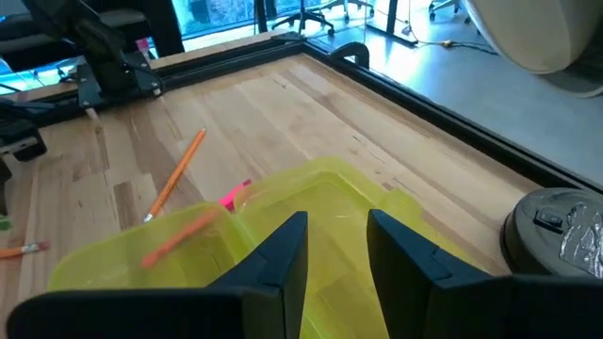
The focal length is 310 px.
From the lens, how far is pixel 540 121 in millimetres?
1946

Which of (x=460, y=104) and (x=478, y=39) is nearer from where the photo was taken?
(x=460, y=104)

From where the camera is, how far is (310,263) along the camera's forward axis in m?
0.277

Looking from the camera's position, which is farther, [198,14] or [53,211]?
[198,14]

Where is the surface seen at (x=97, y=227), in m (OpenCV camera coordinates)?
(-0.224, 0.060, 0.323)

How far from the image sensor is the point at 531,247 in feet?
0.809

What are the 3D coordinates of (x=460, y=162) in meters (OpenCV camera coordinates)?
(0.186, -0.010, 0.370)

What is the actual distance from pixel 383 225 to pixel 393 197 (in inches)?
9.77

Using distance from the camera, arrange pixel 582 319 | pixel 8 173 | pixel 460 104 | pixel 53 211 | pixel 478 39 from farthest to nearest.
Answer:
pixel 478 39 → pixel 460 104 → pixel 8 173 → pixel 53 211 → pixel 582 319

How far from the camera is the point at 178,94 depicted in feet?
1.796

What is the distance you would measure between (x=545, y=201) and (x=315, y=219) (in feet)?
0.711

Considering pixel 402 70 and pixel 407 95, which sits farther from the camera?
pixel 402 70

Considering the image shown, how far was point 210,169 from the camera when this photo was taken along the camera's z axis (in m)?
0.385

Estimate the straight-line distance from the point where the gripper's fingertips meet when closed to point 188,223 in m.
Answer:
0.223

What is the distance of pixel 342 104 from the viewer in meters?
0.492

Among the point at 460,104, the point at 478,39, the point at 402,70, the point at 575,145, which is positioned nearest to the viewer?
the point at 575,145

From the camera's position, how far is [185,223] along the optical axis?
0.951 ft

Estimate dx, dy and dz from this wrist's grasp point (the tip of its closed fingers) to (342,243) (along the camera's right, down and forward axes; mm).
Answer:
(23, 51, 183)

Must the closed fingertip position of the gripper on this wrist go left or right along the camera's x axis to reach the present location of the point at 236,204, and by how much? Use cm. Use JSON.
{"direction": "left", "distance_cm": 8.3}

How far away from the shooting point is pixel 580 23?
4.82 inches

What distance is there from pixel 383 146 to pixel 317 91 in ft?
0.598

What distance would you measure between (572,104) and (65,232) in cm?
276.4

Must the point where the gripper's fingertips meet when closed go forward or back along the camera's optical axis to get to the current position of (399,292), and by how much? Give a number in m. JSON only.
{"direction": "back", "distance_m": 0.035}

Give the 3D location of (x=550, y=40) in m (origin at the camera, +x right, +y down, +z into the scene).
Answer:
(0.111, -0.059, 0.138)

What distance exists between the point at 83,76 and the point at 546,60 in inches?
27.02

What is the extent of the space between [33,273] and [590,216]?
1.664 ft

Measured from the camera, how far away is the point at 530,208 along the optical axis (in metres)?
0.275
